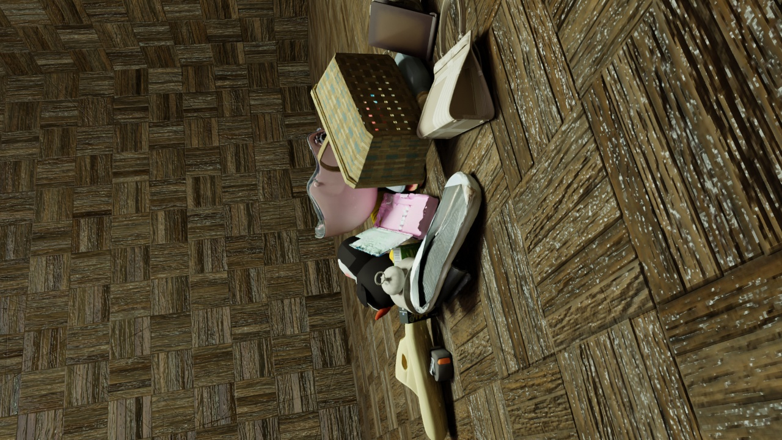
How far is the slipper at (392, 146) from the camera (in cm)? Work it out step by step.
Edge pixels: (387, 91), (387, 187)
Real span across the view ≈ 20.2 cm
Span in the image = 187 − 91 = 96 px
Focal length ≈ 560 px
Depth = focal length × real span ÷ span in the image = 560 × 20.2 ÷ 96 = 117.8 cm
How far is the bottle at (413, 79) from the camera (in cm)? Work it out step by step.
Edge pixels: (397, 53), (424, 104)
Real span across the view ≈ 10.3 cm
Span in the image = √((424 − 397)² + (104 − 53)²) = 58 px
Depth = focal length × real span ÷ span in the image = 560 × 10.3 ÷ 58 = 99.4 cm
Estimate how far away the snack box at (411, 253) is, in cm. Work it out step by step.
Edge pixels: (400, 245), (421, 320)
Real span across the view ≈ 15.0 cm
Span in the image = √((421 − 400)² + (320 − 245)²) = 78 px
Depth = focal length × real span ÷ span in the image = 560 × 15.0 ÷ 78 = 107.7 cm
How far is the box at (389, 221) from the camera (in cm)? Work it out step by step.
Edge pixels: (419, 194), (376, 256)
Real span across the view ≈ 15.0 cm
Span in the image = √((419 − 376)² + (256 − 194)²) = 75 px
Depth = focal length × real span ÷ span in the image = 560 × 15.0 ÷ 75 = 112.0 cm
